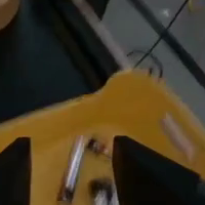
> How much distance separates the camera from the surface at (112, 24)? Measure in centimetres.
159.6 cm.
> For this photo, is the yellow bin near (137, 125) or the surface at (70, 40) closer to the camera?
The yellow bin near (137, 125).
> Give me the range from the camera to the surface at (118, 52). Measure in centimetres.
29.9 cm.
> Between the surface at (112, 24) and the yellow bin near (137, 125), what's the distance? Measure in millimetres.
1404 mm.
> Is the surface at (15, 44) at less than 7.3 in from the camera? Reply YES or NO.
NO.
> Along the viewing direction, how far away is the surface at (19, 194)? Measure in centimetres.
7.8 cm.
